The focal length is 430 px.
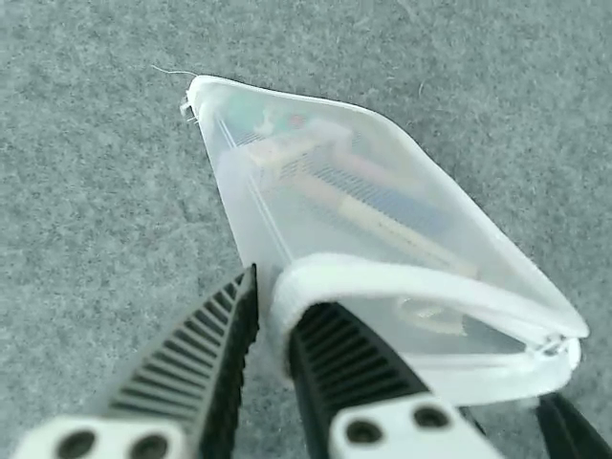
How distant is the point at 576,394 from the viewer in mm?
359

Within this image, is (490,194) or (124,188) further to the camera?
(490,194)

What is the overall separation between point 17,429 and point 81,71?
22.6 cm

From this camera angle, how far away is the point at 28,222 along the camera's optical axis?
0.879ft

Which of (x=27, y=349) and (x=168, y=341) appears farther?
(x=27, y=349)

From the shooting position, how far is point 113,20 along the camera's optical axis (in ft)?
0.928

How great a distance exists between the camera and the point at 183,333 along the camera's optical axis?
10.2 cm

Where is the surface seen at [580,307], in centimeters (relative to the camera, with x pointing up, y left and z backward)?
(-6.4, -23.5, -36.8)

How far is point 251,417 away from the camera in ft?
0.963

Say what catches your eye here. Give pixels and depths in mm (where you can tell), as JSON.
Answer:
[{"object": "stationery", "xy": [336, 182]}, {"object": "grey mat", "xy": [86, 192], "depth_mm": 277}]

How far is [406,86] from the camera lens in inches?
13.38

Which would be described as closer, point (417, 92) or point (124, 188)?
point (124, 188)

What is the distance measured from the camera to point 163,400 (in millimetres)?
84

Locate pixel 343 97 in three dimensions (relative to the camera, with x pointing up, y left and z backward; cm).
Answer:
(10.2, -2.9, -32.6)

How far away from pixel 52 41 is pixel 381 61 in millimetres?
228

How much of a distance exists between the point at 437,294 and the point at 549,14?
0.363 meters

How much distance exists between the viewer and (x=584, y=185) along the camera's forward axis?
371mm

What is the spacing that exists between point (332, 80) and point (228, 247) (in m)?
0.147
